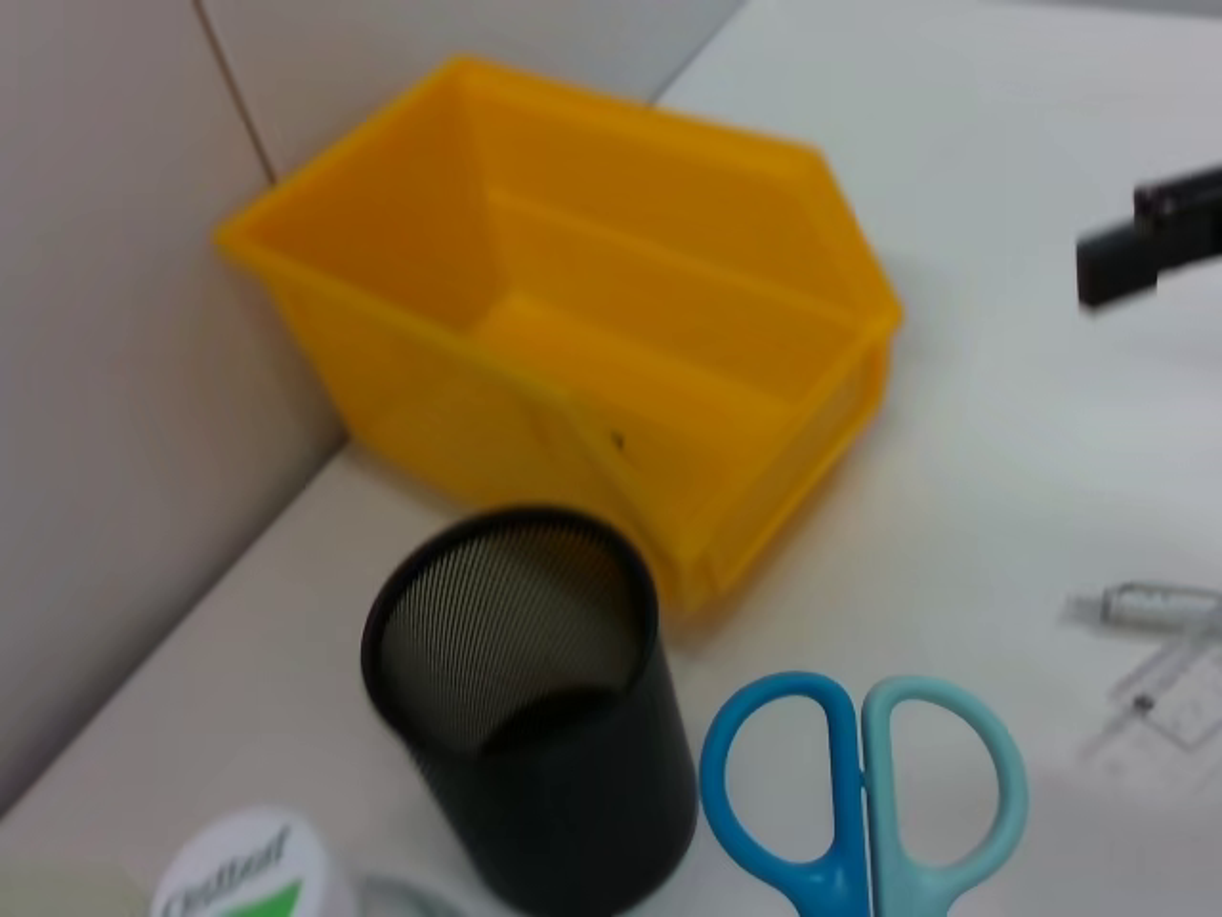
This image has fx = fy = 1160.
- Tell me how wide the trash can at pixel (575, 365) is. (Unit: cm)
= 24.1
- The trash can at pixel (575, 365) and the pen holder at pixel (526, 698): which of them is farther from the lens?
= trash can
